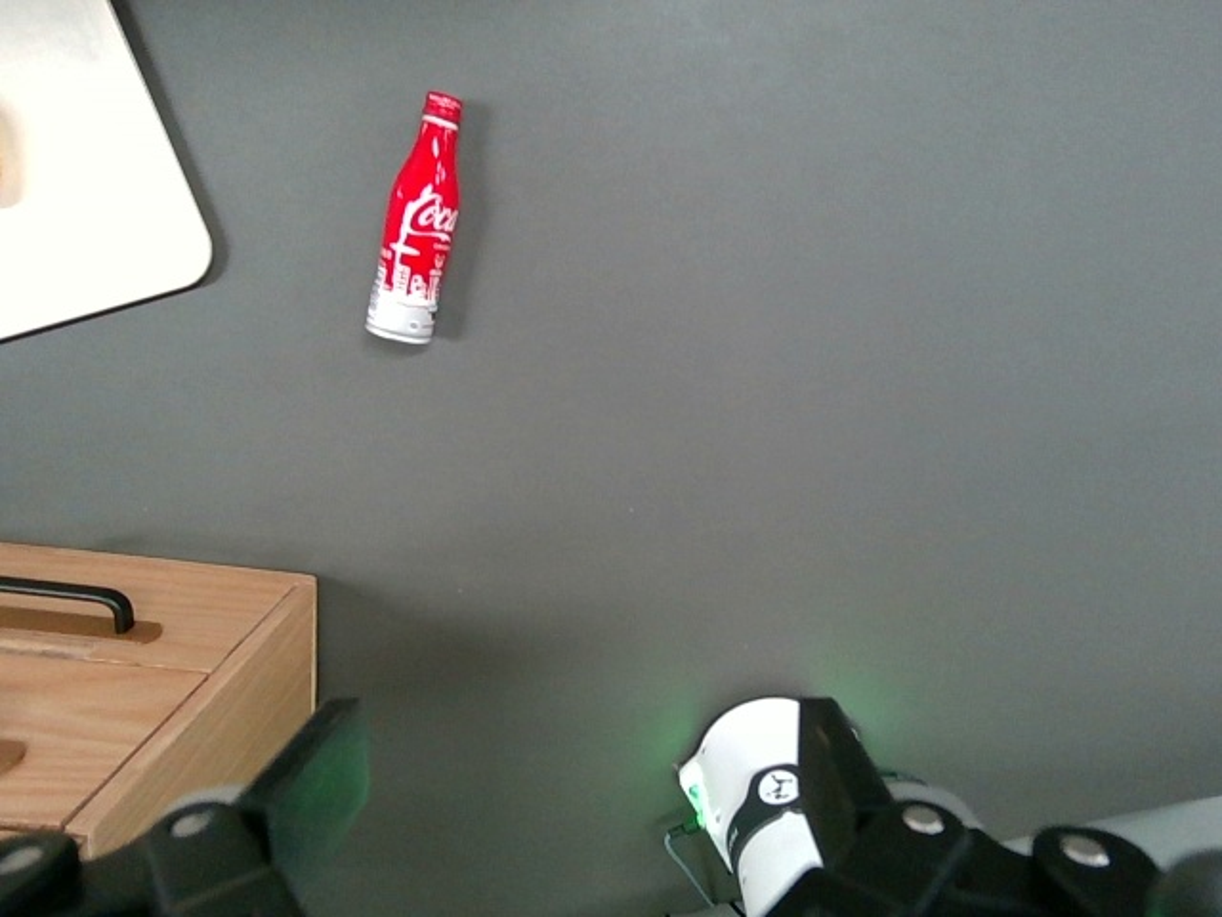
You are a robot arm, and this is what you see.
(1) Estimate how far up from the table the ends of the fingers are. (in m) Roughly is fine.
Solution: 0.50 m
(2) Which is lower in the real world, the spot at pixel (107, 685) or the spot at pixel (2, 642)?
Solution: the spot at pixel (2, 642)
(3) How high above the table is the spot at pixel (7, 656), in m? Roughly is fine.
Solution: 0.19 m
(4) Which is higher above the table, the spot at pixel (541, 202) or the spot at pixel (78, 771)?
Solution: the spot at pixel (78, 771)
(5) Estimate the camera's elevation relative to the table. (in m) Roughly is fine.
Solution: 0.64 m
